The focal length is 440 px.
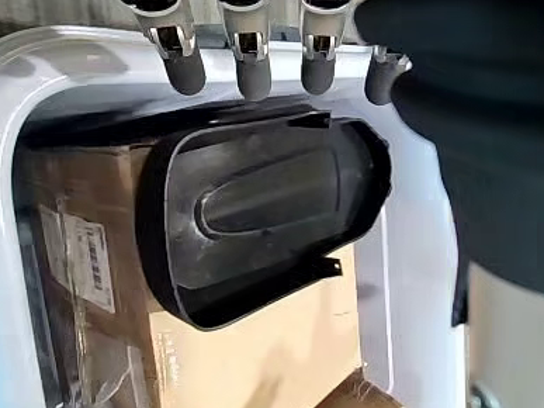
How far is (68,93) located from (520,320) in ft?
0.581

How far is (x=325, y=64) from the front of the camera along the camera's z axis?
171 mm

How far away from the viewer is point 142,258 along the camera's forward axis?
262mm

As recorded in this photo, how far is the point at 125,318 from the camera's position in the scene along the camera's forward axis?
29.7 cm

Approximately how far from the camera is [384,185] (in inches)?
16.90

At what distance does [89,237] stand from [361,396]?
30.6cm

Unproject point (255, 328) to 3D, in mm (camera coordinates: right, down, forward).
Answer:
(-13, 98, 354)

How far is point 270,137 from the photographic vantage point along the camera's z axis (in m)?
0.332

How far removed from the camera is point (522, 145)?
5.0 centimetres

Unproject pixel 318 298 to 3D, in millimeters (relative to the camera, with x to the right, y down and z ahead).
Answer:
(43, 87, 408)

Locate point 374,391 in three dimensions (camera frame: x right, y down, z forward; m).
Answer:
(0.103, 0.187, 0.452)

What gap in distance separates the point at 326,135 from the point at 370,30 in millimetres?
316

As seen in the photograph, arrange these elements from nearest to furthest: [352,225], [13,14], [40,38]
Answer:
[40,38], [352,225], [13,14]

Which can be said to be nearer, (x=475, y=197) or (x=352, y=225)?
(x=475, y=197)

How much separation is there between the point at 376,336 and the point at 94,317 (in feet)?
0.963

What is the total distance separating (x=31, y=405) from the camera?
0.176 metres

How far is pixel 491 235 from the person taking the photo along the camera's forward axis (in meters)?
0.061

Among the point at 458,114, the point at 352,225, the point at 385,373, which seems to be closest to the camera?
the point at 458,114

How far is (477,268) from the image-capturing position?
2.62 inches

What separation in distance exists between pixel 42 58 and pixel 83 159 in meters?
0.129

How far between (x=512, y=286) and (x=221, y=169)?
0.819ft

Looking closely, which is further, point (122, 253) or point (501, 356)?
point (122, 253)

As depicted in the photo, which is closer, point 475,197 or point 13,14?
point 475,197
